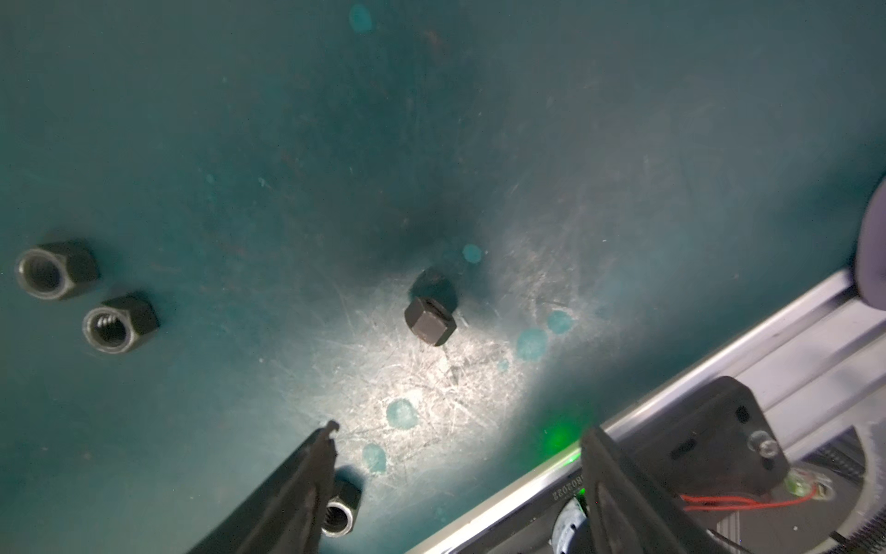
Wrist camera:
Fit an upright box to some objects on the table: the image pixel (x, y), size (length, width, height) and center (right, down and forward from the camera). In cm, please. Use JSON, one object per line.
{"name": "metal hex nut", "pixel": [427, 318], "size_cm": [2.1, 1.3, 2.1], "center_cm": [-0.6, 1.7, 14.4]}

